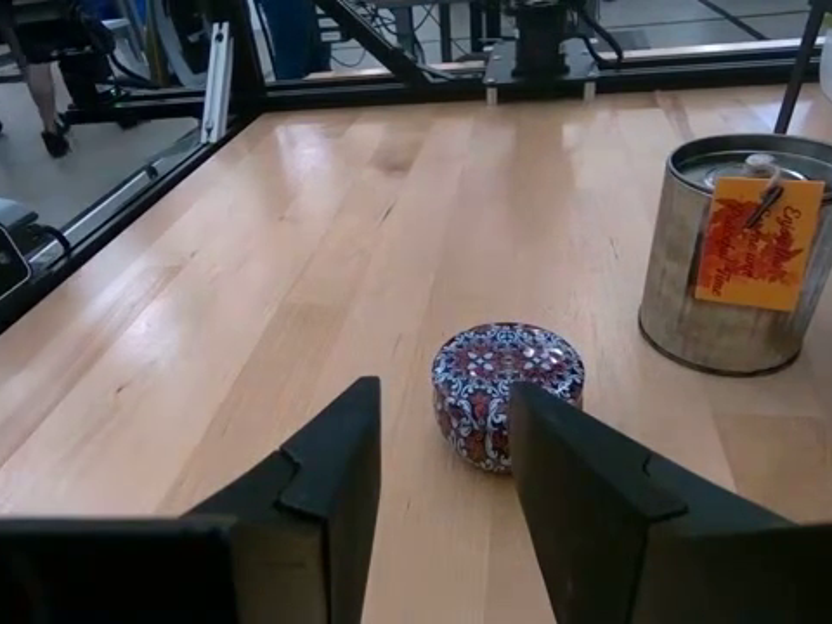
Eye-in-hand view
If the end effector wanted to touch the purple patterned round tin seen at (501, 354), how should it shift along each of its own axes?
Right: 31 millimetres, then down: 43 millimetres, then forward: 118 millimetres

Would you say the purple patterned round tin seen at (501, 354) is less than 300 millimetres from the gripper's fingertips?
Yes

